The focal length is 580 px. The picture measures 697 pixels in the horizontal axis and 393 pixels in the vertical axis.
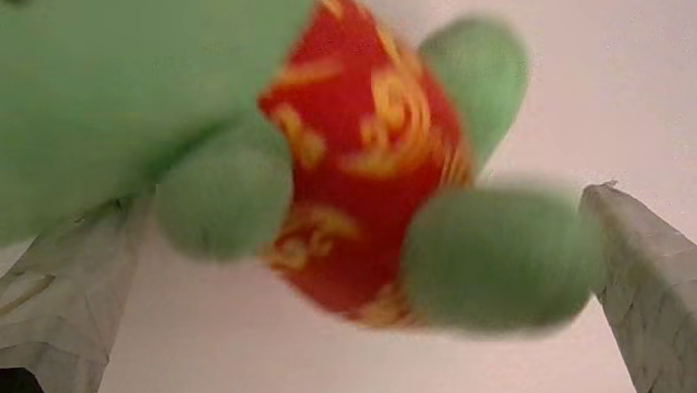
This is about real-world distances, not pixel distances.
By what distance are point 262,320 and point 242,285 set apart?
0.045 ft

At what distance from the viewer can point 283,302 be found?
0.652 feet

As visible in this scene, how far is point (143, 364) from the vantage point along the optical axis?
17.7 centimetres

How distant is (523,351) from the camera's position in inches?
8.86

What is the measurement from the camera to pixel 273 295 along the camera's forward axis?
0.198 metres

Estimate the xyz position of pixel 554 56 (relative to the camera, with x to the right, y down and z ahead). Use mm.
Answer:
(97, -66, 284)

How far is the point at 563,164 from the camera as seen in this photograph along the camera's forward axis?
263 millimetres

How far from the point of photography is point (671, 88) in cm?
30.4

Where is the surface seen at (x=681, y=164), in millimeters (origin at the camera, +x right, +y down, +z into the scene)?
(159, -15, 288)

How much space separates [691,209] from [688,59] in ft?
0.287

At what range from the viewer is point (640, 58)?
304 millimetres

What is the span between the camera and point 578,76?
285 mm

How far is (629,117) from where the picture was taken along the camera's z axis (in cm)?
28.7

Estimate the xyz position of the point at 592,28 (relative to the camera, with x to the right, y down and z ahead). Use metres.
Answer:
(0.121, -0.084, 0.300)
